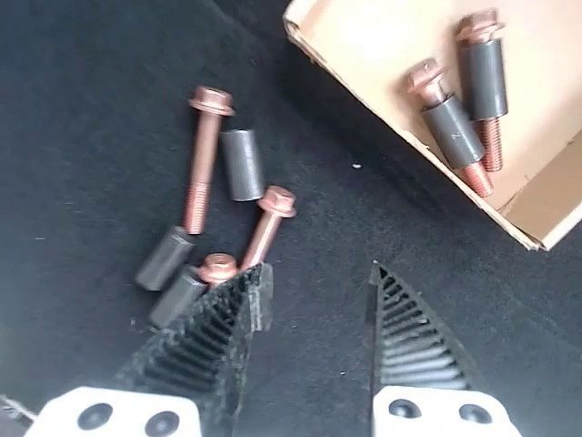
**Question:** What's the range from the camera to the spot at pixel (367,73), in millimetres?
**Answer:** Around 203 millimetres

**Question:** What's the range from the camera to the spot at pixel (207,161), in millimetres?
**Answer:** Around 218 millimetres

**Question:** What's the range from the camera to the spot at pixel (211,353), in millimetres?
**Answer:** Around 95 millimetres

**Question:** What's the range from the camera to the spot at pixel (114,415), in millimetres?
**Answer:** Around 73 millimetres

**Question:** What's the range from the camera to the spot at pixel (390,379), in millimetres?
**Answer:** Around 84 millimetres

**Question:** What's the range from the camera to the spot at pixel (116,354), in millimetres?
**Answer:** Around 256 millimetres

